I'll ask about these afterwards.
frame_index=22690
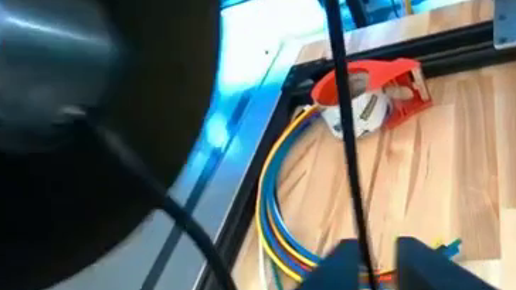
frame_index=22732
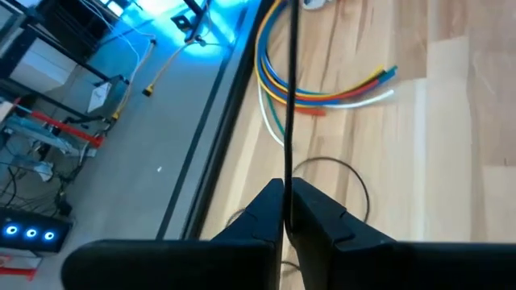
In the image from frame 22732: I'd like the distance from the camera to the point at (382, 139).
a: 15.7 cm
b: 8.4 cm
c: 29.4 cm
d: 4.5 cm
c
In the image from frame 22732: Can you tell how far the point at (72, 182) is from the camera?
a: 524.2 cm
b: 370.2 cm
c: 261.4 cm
c
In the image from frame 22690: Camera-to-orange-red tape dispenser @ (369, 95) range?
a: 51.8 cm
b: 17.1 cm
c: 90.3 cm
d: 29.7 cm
a
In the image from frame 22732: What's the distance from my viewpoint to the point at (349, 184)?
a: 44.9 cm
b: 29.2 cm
b
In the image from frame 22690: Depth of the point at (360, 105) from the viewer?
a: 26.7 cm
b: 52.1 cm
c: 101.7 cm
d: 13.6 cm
b
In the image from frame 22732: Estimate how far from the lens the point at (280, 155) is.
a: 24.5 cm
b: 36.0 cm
b
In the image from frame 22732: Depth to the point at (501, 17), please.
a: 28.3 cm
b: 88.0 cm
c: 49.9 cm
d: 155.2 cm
a
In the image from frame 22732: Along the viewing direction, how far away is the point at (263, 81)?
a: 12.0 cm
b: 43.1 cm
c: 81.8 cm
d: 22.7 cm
b
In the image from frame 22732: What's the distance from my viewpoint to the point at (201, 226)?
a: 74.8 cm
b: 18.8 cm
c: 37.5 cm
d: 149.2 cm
c
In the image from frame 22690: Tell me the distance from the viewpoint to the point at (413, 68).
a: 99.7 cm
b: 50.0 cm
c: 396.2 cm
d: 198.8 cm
b
